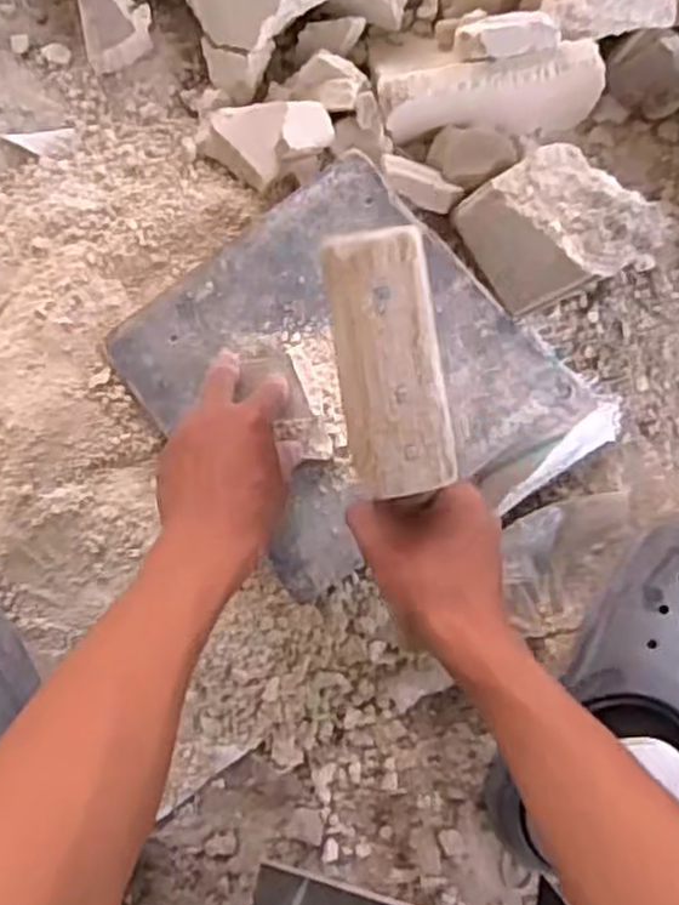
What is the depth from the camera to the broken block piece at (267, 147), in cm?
67.4
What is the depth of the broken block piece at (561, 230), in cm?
67.0
